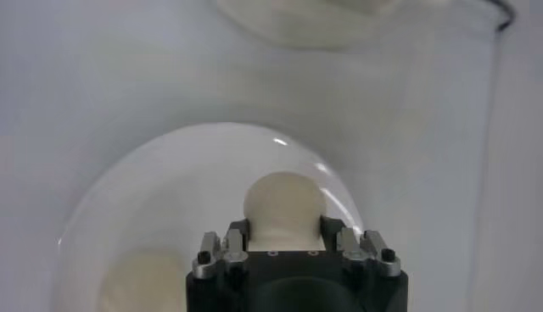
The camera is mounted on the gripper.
please estimate depth for the gripped baozi near 285,203

~0.231 m

Does pixel 495,91 appear closer to the camera than pixel 214,52 in this picture? (yes/no)

no

Need depth of pixel 388,208 from the camera.

~0.362 m

how far away is pixel 34,207 from the camera in this shot

~0.256 m

Given pixel 316,294 and pixel 405,130, return the one closer to the camera.

pixel 316,294

Tell me how far it is between pixel 388,208 and the gripped baozi near 285,203.

~0.192 m

please estimate depth for pixel 449,59

~0.392 m

